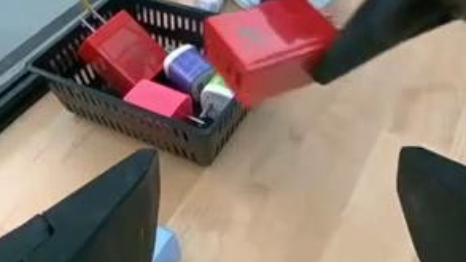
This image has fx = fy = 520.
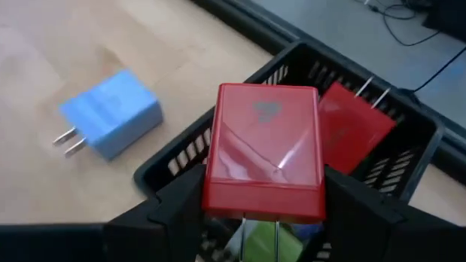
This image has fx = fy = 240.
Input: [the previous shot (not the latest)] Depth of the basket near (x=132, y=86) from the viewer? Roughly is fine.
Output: about 382 mm
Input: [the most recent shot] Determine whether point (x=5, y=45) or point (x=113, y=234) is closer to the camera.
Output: point (x=113, y=234)
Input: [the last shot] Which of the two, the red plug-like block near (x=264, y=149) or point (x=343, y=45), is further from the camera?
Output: point (x=343, y=45)
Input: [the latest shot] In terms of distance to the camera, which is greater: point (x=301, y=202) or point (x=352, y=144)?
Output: point (x=352, y=144)
